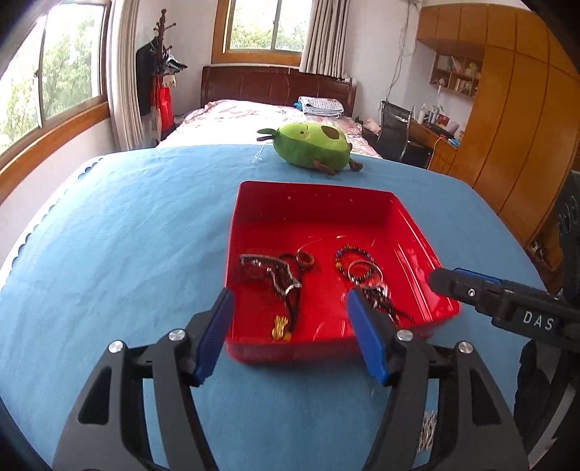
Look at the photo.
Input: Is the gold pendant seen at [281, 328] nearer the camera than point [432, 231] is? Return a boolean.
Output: true
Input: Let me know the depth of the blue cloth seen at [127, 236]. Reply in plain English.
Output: Approximately 28.6 centimeters.
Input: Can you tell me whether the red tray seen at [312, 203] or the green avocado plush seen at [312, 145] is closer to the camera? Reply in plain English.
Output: The red tray.
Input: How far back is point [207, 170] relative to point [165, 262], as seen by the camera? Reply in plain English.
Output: About 19.1 centimeters further away.
